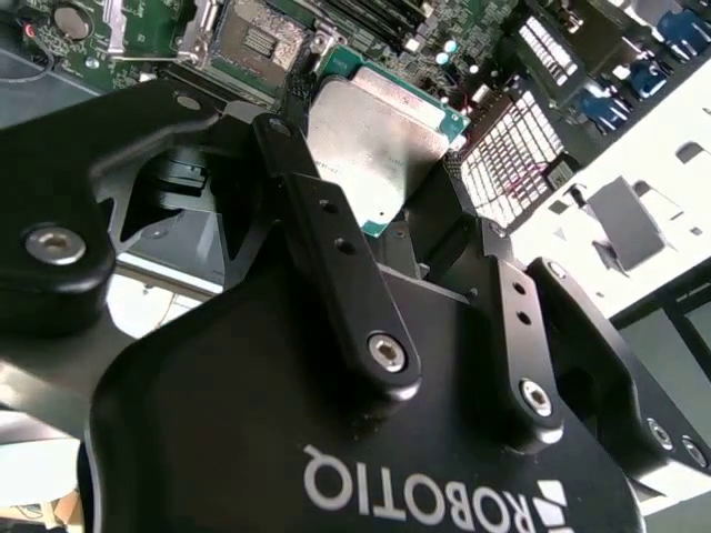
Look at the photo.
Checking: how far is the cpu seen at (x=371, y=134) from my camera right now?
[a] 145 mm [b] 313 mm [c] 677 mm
a
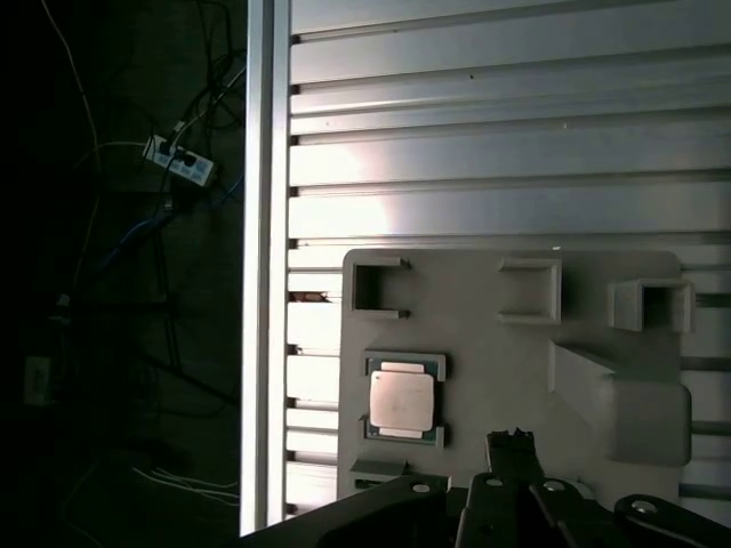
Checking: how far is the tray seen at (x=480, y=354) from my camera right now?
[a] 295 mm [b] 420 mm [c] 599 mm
a
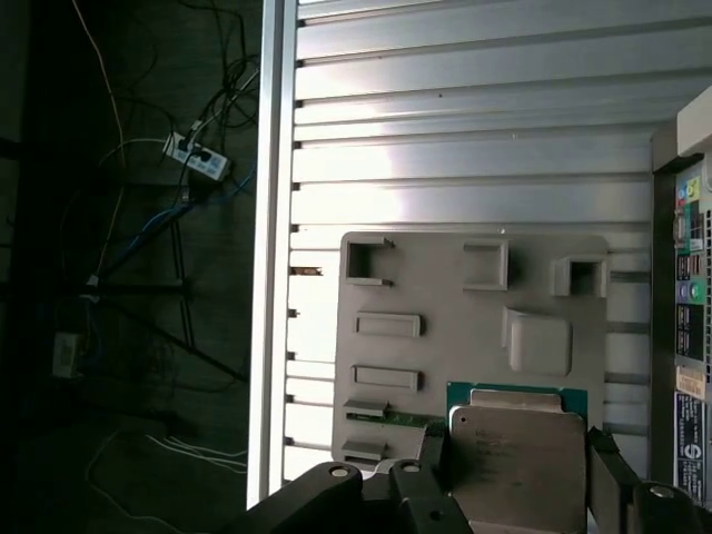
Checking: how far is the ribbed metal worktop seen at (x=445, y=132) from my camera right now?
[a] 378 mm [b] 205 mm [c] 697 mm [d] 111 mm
a
